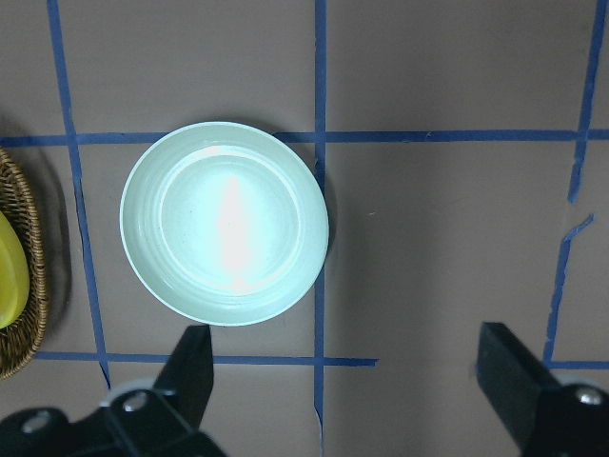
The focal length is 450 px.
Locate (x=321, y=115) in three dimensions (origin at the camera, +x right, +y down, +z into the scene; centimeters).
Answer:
(0.8, -10.2, 40.8)

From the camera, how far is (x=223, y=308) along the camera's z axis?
448 mm

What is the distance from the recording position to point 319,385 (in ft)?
1.587

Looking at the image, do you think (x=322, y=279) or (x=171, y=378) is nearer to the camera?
(x=171, y=378)

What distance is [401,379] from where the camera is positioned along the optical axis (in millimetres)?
477

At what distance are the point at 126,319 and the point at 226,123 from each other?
9.46 inches

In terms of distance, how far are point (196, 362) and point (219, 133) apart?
1.001 feet

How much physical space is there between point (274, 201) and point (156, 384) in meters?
0.320

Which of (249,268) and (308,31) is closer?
(308,31)

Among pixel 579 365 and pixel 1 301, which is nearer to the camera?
pixel 1 301

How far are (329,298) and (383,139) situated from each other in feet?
0.549

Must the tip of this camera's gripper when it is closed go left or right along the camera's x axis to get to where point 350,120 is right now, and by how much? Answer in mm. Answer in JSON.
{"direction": "right", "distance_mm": 24}

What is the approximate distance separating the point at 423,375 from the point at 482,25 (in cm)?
34.6

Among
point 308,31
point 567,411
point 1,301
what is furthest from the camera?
point 1,301

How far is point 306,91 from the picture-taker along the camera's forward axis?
40.4 cm

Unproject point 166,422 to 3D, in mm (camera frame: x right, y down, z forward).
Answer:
(-30, 41, 92)

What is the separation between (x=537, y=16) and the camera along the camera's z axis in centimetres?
37.9

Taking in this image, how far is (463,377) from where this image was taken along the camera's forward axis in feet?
1.553

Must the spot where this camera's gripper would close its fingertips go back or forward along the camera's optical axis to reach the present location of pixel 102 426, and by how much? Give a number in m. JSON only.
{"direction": "back", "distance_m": 0.064}

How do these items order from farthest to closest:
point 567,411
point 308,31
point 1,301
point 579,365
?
point 579,365, point 1,301, point 308,31, point 567,411

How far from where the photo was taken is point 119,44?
400mm

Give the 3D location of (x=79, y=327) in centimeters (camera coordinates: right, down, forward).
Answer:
(-25.1, 10.9, 47.8)

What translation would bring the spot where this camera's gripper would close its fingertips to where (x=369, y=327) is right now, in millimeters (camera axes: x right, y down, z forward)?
(48, 66, 304)

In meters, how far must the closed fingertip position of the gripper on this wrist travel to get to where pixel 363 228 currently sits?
0.281

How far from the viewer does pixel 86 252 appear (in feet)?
1.492

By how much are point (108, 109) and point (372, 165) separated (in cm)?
25.2

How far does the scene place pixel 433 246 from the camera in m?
0.436
